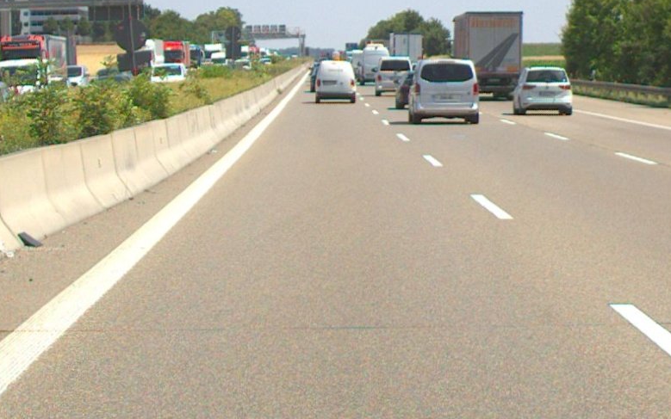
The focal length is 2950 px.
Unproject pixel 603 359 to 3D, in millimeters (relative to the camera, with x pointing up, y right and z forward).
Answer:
(-806, 1451, 16031)

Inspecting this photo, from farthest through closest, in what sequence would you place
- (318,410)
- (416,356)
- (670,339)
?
1. (670,339)
2. (416,356)
3. (318,410)

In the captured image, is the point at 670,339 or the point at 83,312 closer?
the point at 670,339

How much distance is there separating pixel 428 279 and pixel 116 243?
531cm

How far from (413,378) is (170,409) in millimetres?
1813

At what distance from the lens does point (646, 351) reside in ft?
53.8

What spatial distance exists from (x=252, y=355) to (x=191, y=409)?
8.56 ft

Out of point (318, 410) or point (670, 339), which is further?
point (670, 339)

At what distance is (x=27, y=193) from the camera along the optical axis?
25.6 m

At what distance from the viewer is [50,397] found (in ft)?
45.7

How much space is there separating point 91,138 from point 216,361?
53.0 feet

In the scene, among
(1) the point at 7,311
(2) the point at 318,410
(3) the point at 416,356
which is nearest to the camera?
(2) the point at 318,410

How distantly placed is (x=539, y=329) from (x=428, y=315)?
1.15 meters

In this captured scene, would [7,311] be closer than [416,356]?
No

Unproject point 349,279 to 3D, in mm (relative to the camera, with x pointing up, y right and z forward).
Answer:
(-512, 102, 21846)

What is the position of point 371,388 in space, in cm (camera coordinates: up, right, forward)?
(-88, 18, 1460)

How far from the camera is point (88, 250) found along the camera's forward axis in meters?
25.1

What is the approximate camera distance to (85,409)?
13.6 m

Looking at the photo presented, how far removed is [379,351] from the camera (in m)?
16.3

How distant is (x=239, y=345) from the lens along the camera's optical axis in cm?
1672

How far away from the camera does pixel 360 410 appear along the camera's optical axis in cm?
1360

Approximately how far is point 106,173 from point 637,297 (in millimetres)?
12611

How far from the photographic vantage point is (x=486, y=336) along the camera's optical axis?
1727cm
